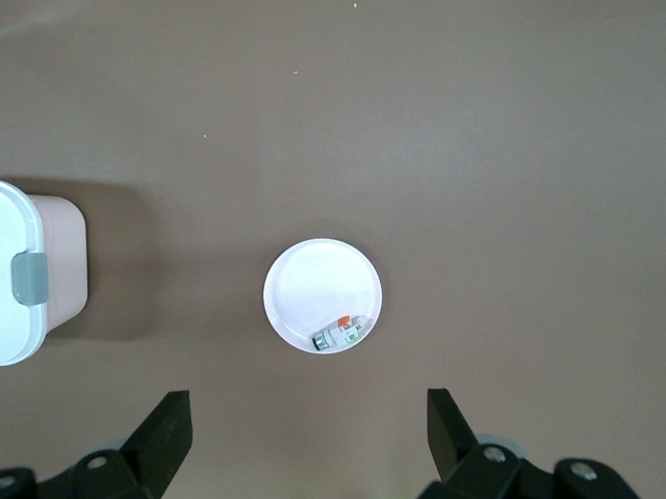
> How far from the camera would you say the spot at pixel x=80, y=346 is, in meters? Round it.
0.66 m.
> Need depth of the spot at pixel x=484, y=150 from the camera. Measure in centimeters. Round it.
61 cm.
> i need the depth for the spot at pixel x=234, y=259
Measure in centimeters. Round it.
64 cm.
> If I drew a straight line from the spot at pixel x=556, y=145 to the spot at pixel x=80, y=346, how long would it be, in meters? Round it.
0.82 m.
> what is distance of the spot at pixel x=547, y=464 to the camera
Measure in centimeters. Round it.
67 cm.
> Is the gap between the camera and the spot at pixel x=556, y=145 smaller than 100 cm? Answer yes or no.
Yes.
